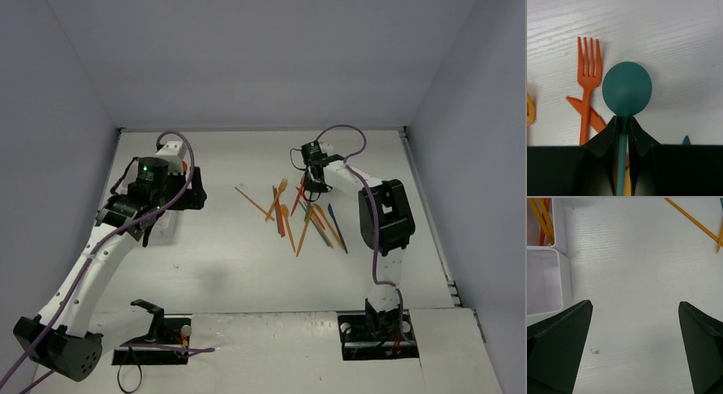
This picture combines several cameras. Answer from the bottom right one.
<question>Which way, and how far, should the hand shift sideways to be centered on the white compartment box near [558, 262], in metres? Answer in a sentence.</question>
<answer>Laterally, the white compartment box near [558, 262] lies away from the gripper tips by 0.118 m left.</answer>
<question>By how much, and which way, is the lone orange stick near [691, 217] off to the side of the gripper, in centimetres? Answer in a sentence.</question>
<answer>Centering the tool tip on the lone orange stick near [691, 217] calls for a sideways translation of 10.4 cm right.</answer>
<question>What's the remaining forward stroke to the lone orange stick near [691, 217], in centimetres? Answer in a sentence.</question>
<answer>Along the gripper's pointing direction, the lone orange stick near [691, 217] lies ahead of the fingertips by 25.9 cm.</answer>
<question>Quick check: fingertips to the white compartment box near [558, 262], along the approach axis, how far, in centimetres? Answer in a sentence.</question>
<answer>Along the gripper's pointing direction, the white compartment box near [558, 262] lies ahead of the fingertips by 11.5 cm.</answer>
